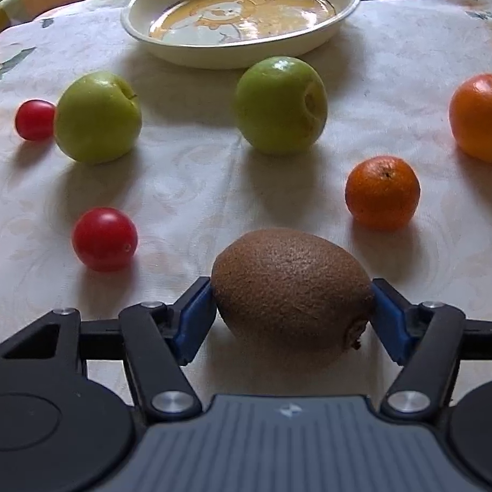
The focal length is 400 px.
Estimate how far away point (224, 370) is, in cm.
14.6
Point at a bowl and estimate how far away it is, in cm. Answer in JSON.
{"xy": [204, 33], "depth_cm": 30.7}
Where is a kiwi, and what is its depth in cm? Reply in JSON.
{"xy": [290, 290], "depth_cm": 11.5}
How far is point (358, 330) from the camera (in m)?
0.121
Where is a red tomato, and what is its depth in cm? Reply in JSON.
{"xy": [105, 234], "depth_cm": 16.5}
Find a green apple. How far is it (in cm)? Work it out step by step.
Position in the image: (282, 106)
Endpoints: (280, 56), (280, 154)
Apparent size = 154 - 56 = 98 px
Real size ≈ 5.1 cm
Distance = focal length × real size / apparent size = 400 × 5.1 / 98 = 20.8 cm
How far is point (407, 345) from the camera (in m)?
0.093
